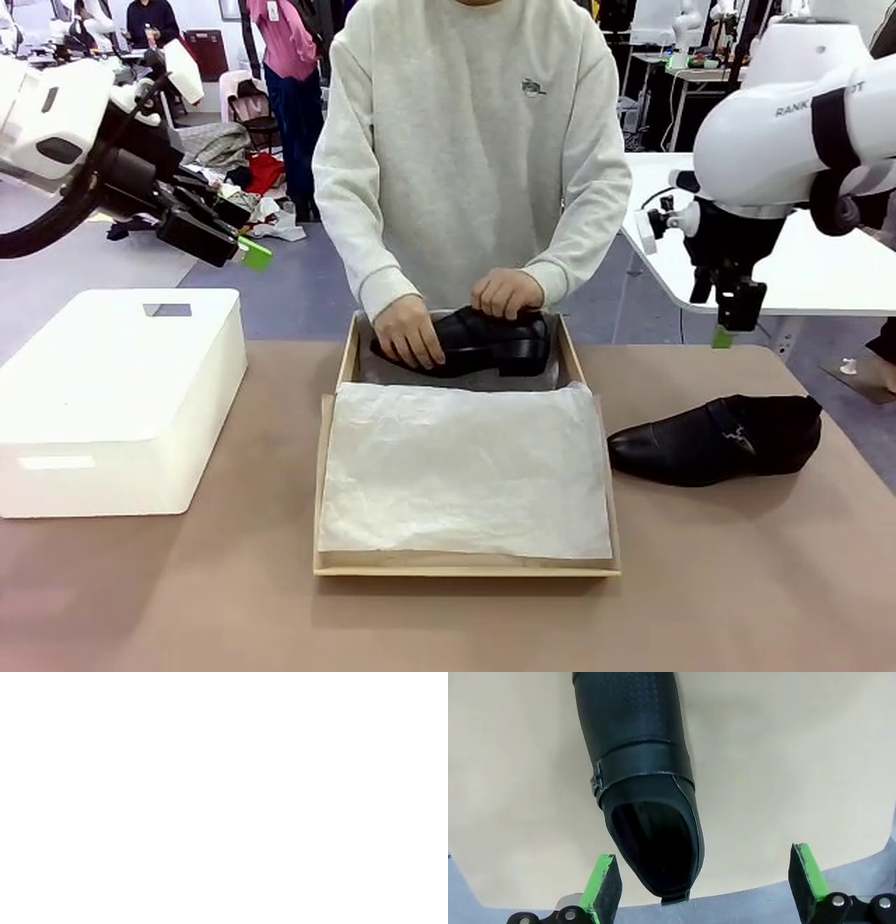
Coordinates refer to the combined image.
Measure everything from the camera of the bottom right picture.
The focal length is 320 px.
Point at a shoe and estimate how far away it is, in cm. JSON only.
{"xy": [631, 712], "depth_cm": 22.1}
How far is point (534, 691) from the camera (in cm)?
28.0
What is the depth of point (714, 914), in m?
1.582
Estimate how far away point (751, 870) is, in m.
0.357
